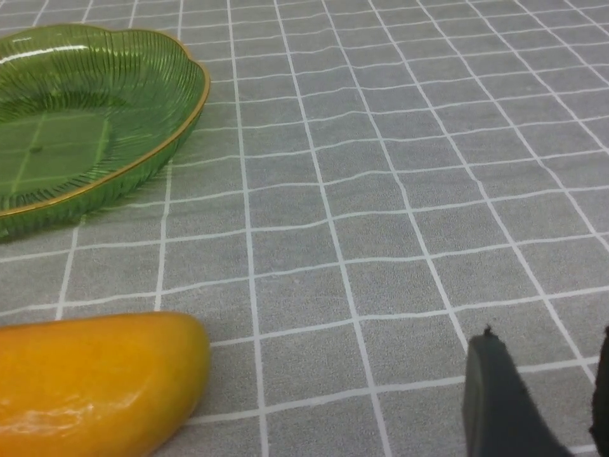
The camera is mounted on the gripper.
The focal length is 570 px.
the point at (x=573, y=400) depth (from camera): 9.3 inches.
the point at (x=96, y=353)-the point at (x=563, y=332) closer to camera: The point at (x=96, y=353).
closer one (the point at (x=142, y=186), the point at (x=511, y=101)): The point at (x=142, y=186).
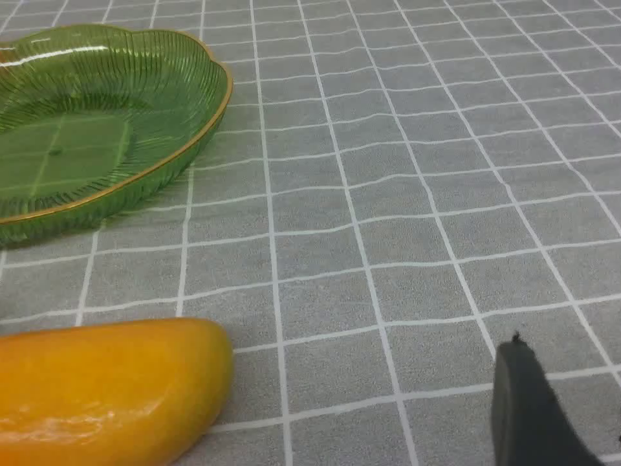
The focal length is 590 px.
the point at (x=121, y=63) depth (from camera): 18.5 inches.
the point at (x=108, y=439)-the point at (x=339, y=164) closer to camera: The point at (x=108, y=439).
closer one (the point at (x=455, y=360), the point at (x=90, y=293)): The point at (x=455, y=360).
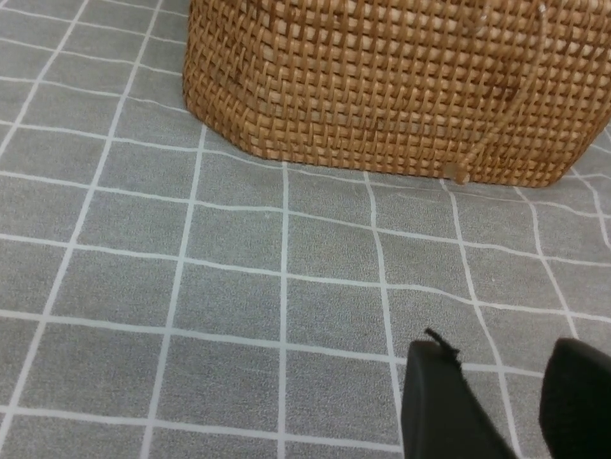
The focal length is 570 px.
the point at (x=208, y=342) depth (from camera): 9.4 inches.
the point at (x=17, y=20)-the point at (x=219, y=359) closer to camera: The point at (x=219, y=359).
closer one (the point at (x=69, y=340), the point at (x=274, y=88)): The point at (x=69, y=340).
